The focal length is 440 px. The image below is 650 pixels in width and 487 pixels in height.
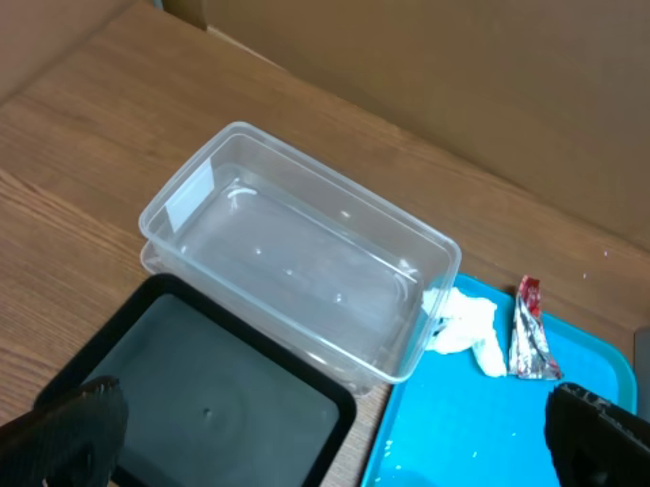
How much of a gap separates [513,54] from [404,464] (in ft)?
1.673

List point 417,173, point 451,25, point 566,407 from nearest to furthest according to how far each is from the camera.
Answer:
point 566,407 → point 451,25 → point 417,173

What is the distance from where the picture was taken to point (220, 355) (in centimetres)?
49.2

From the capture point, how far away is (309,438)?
1.538ft

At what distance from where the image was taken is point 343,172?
0.651 m

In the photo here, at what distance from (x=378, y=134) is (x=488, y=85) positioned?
0.179 metres

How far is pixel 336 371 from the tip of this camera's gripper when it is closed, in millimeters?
389

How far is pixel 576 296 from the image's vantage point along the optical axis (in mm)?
630

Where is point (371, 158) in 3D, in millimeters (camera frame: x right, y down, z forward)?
(72, -129, 673)

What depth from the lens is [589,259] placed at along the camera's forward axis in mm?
669

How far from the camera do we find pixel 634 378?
1.868 ft

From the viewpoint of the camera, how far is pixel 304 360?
48.8 cm

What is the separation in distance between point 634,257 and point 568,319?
0.632ft

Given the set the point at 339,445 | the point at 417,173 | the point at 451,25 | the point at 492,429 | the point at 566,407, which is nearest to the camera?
the point at 566,407

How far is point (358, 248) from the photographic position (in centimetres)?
58.7

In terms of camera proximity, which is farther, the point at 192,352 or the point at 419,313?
the point at 419,313

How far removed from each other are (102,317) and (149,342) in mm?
62

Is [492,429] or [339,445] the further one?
[492,429]

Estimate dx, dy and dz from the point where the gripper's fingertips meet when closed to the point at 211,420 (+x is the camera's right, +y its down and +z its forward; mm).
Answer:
(-120, 151, 366)

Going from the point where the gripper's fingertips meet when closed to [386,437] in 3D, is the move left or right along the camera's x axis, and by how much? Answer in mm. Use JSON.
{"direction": "right", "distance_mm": 67}

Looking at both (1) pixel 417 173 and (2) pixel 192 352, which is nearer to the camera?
(2) pixel 192 352

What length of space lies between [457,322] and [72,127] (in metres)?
0.565

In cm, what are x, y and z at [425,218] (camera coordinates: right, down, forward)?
(14.8, -3.7, 64.2)

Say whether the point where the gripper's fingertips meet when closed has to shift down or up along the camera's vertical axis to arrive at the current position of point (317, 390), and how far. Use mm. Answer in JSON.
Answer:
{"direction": "down", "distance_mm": 130}

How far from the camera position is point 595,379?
1.865ft

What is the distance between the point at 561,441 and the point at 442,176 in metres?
0.629

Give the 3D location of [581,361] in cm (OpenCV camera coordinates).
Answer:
(34.6, 16.0, 57.8)
